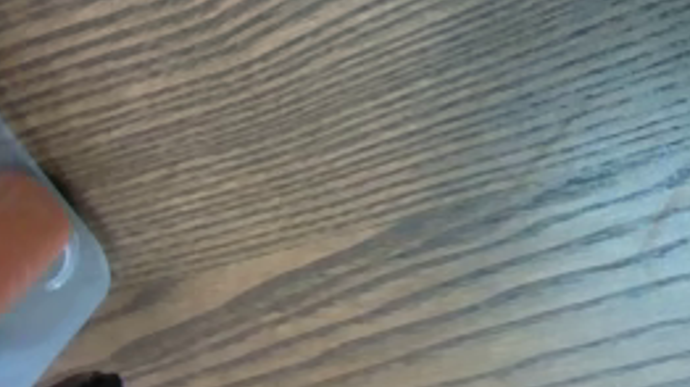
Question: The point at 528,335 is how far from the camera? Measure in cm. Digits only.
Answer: 21.4

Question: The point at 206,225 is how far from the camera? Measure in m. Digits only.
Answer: 0.232

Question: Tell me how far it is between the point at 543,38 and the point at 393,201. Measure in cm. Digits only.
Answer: 5.8

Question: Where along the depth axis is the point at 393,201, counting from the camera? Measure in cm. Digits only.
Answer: 20.4

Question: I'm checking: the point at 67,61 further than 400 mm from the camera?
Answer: no

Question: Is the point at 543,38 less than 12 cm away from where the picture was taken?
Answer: no

